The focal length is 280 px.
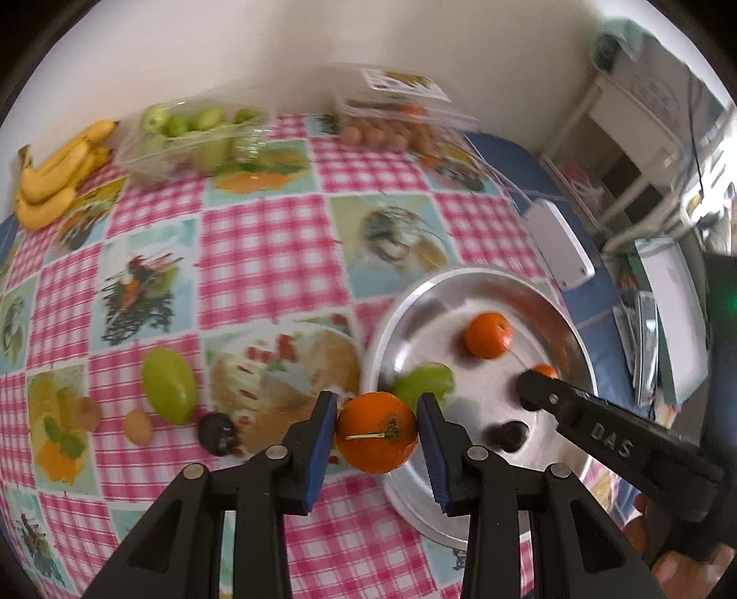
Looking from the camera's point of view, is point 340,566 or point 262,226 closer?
point 340,566

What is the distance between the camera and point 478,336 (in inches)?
8.26

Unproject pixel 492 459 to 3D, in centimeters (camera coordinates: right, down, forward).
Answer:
(3.4, 3.9, 7.0)

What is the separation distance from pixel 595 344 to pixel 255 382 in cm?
38.0

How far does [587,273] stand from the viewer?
10.13 inches

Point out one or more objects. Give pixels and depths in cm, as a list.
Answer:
- metal bowl [460,281]: 22.3 cm
- worktop [258,249]: 22.2 cm
- orange [377,432]: 10.4 cm

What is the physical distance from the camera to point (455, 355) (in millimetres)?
226

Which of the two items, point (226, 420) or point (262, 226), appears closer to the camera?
point (226, 420)

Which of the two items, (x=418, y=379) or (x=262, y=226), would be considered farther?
(x=262, y=226)

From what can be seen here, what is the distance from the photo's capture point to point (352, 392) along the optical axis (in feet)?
0.650

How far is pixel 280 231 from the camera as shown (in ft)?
0.764

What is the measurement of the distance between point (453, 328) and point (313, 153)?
0.256 meters

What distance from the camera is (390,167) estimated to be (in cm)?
29.8

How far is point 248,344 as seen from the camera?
19.2 cm

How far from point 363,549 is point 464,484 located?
148 millimetres

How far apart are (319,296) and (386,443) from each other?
0.143 m

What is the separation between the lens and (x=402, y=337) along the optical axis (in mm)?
208

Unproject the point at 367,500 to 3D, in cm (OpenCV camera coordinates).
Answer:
(-0.4, 12.3, 17.0)
